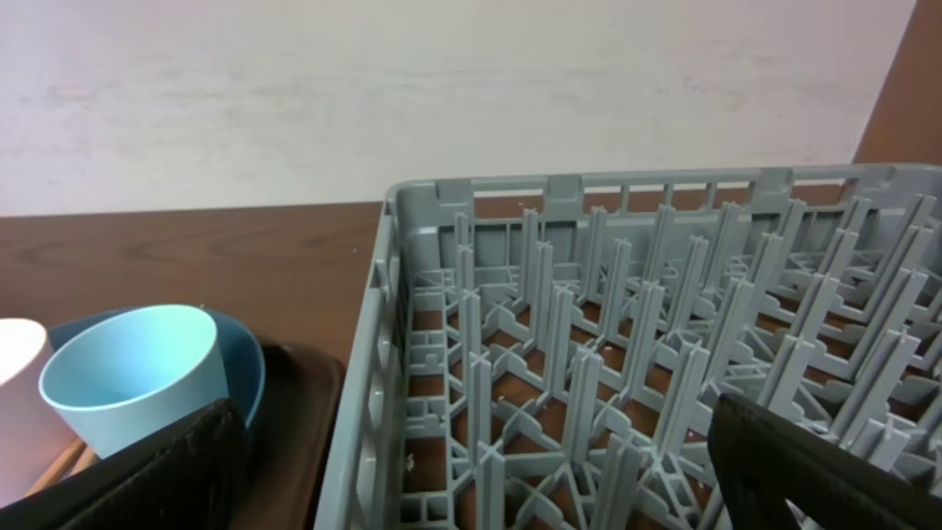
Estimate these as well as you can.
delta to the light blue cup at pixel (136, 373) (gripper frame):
18.9 cm left, then 9.8 cm down, then 14.5 cm forward
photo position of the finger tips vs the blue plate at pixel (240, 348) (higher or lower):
lower
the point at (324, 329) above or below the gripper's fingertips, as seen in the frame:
above
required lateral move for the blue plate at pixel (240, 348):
left
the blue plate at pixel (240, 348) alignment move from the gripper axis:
14.6 cm left, then 10.5 cm down
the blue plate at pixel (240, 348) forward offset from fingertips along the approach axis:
18.2 cm
